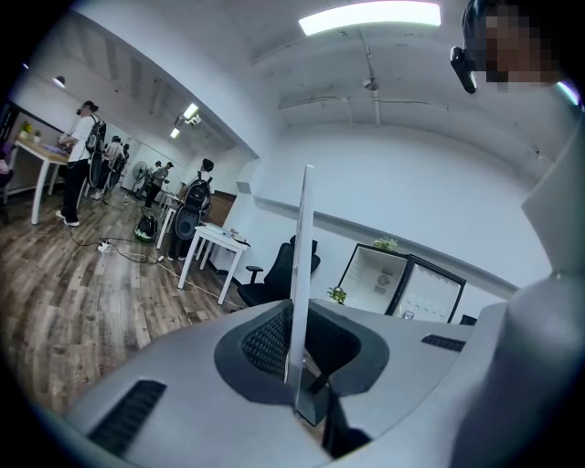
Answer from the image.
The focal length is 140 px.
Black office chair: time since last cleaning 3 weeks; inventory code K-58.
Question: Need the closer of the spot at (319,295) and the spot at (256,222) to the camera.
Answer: The spot at (319,295)

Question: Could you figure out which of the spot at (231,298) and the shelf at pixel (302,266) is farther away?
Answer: The spot at (231,298)

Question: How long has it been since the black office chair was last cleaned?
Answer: 3 weeks

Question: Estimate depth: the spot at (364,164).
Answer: Roughly 1.47 m

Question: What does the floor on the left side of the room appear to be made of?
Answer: It appears to be made of wood or wood-look planks.

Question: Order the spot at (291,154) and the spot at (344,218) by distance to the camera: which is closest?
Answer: The spot at (344,218)

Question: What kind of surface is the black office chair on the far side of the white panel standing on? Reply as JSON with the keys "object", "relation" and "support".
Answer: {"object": "black office chair", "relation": "on", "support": "floor"}

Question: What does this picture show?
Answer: A fisheye view of a bright white room with several people standing near white tables, an office chair, and a pale grey device with a thin upright panel in the foreground.

